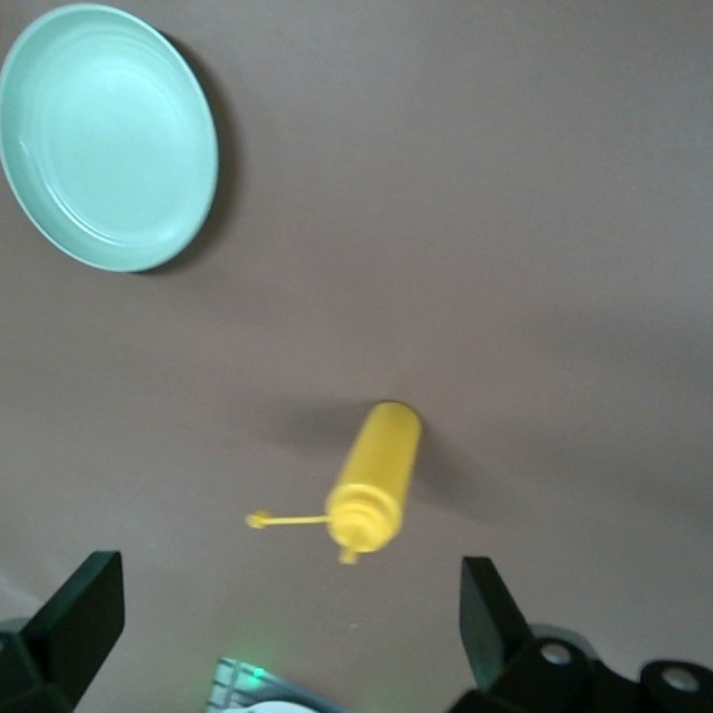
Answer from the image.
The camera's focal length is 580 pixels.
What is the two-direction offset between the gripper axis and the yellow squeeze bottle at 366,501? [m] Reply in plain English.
The in-plane displacement from the gripper axis to the yellow squeeze bottle at 366,501 amounts to 0.032 meters right and 0.052 meters down.
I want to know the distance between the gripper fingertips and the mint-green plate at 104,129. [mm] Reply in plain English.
The gap between the jaw tips and the mint-green plate at 104,129 is about 433 millimeters.
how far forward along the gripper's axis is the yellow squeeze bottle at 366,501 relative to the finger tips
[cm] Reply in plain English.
The approach-axis offset between the TCP and the yellow squeeze bottle at 366,501 is 19.3 centimeters.
